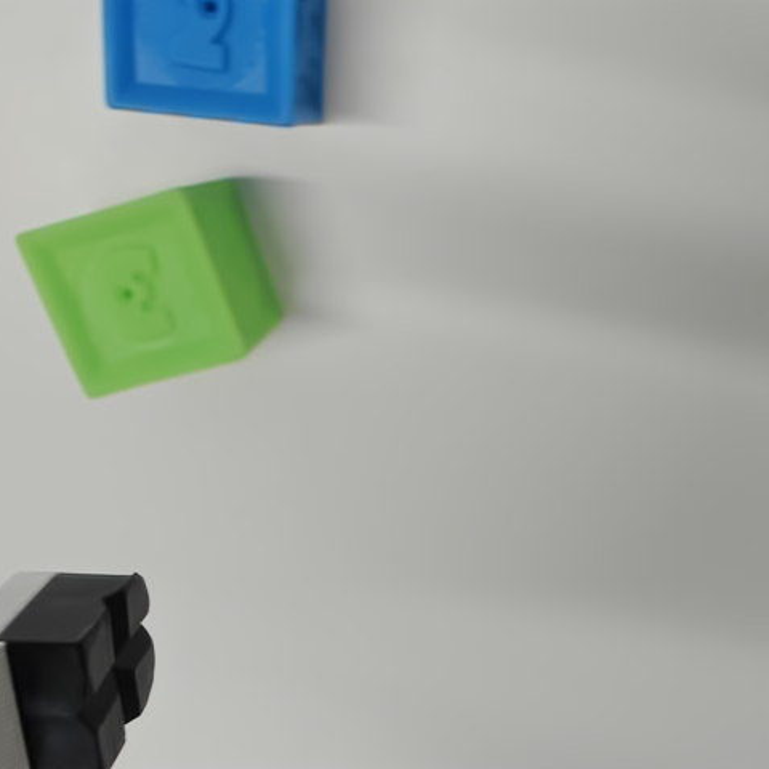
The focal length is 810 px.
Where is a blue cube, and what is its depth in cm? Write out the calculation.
Location: (225, 60)
Edges: (106, 62), (322, 62)
Size in the image = 322 − 106 = 216 px
Actual size ≈ 6.8 cm
Distance = focal length × actual size / size in the image = 810 × 6.8 / 216 = 25.5 cm
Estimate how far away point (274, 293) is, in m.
0.302
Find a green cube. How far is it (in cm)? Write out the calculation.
Location: (152, 284)
Edges: (51, 319), (260, 258)
Size in the image = √((260 − 51)² + (319 − 258)²) = 218 px
Actual size ≈ 7.0 cm
Distance = focal length × actual size / size in the image = 810 × 7.0 / 218 = 26.0 cm
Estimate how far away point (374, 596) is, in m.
0.339
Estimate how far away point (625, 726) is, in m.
0.357
